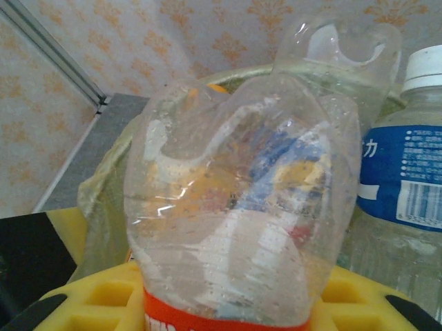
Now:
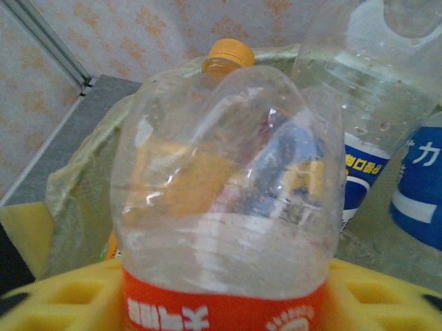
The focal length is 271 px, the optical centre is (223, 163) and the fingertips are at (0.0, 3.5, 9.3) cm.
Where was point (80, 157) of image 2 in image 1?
[103, 168]
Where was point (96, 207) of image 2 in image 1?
[118, 210]
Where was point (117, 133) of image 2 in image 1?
[131, 145]
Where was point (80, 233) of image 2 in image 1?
[107, 231]
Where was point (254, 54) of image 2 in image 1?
[246, 71]
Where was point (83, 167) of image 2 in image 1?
[106, 177]
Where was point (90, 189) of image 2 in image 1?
[113, 195]
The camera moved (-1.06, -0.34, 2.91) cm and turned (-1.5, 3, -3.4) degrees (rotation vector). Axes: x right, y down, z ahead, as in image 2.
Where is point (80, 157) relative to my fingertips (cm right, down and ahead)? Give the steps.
In image 1: (103, 168)
Lens distortion: small
Corrected for the turn = (103, 168) rotated by (1.5, -3, 3.4) degrees = (86, 153)
Parallax in x = 86 - 80 = 6 px, too small to triangulate
Depth ≈ 17.6 cm
Right of the camera = (x - centre x) × depth / focal length = (80 - 223) × 17.6 / 271 = -9.3 cm
Down from the camera = (y - centre y) × depth / focal length = (157 - 163) × 17.6 / 271 = -0.4 cm
Offset = (right, down, depth) - fingertips = (-9.3, -0.4, 17.6) - (0.0, 3.5, 9.3) = (-9.3, -3.9, 8.3) cm
Between the fingers? no
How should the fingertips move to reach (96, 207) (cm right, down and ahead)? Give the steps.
In image 1: (118, 210)
Lens distortion: small
Corrected for the turn = (118, 210) rotated by (1.5, -3, 3.4) degrees = (99, 197)
Parallax in y = 197 - 207 = -10 px
Pixels from centre = 197 - 163 = 34 px
Depth = (focal length × move down - pixels from centre × move ahead) / parallax = (271 × (-0.34) - 34 × 2.91) / (-10) = (-92.14 - 98.94) / (-10) = -191.08 / (-10) = 19.1 cm
Right of the camera = (x - centre x) × depth / focal length = (96 - 223) × 19.1 / 271 = -9.0 cm
Down from the camera = (y - centre y) × depth / focal length = (207 - 163) × 19.1 / 271 = 3.1 cm
Offset = (right, down, depth) - fingertips = (-9.0, 3.1, 19.1) - (0.0, 3.5, 9.3) = (-9.0, -0.4, 9.8) cm
Between the fingers? no
